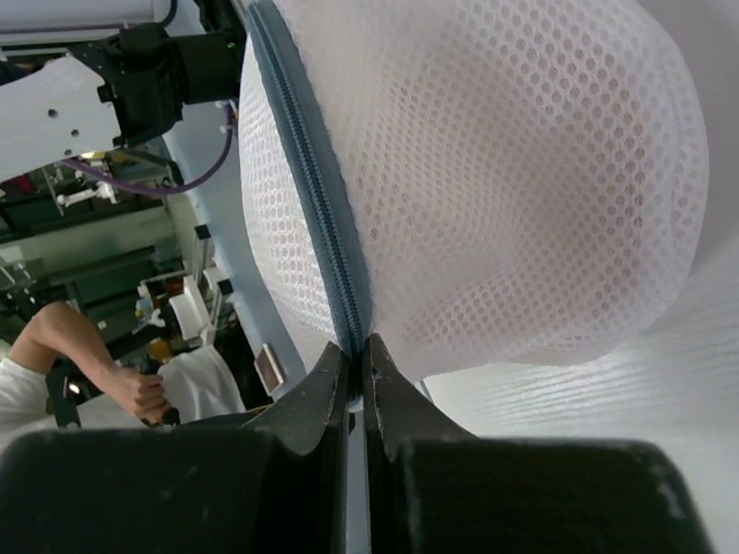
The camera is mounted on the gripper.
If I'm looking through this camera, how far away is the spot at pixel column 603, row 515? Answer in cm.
3.1

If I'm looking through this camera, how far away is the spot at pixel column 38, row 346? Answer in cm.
96.0

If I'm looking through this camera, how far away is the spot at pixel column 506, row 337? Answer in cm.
16.2

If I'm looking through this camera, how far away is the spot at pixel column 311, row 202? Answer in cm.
12.0

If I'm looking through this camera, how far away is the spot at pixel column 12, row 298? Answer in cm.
506.6

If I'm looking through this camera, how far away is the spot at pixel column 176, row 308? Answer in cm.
109.3

